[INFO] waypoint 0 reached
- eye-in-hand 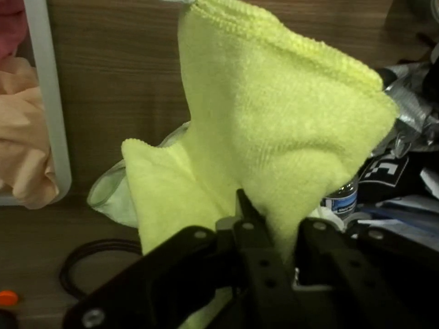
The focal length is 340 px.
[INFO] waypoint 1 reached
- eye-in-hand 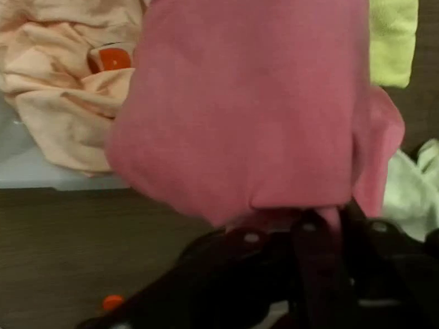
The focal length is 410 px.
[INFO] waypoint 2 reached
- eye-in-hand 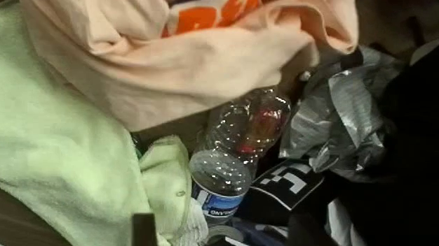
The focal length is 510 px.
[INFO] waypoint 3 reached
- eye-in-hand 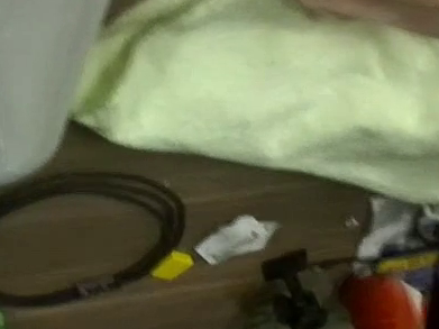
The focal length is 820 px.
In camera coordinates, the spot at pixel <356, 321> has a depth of 97.2 centimetres.
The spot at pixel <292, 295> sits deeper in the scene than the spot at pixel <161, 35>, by 37.1 centimetres.
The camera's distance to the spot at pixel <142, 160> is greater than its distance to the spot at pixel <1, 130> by 22.9 centimetres.
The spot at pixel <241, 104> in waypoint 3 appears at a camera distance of 57.7 centimetres.
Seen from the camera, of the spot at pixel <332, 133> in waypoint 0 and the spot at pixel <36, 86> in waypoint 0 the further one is the spot at pixel <36, 86> in waypoint 0.
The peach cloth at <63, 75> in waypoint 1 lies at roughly 41.1 centimetres from the camera.
